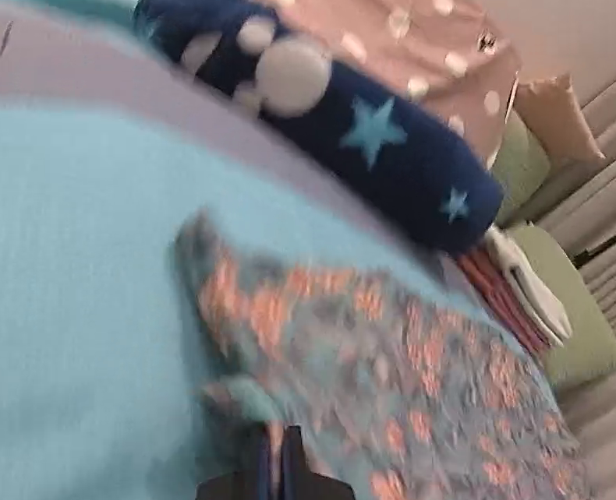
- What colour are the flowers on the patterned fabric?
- Orange-pink
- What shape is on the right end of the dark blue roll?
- Star
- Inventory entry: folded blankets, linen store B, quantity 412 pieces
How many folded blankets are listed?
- The entry lists 412 pieces.
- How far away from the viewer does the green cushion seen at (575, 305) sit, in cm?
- Around 122.2cm
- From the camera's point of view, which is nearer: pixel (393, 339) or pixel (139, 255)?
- Pixel (139, 255)
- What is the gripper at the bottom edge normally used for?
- Grasping and picking up objects
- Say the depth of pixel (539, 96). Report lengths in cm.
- Around 136.4cm
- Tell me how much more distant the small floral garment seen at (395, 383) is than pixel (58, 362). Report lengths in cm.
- Around 9.8cm
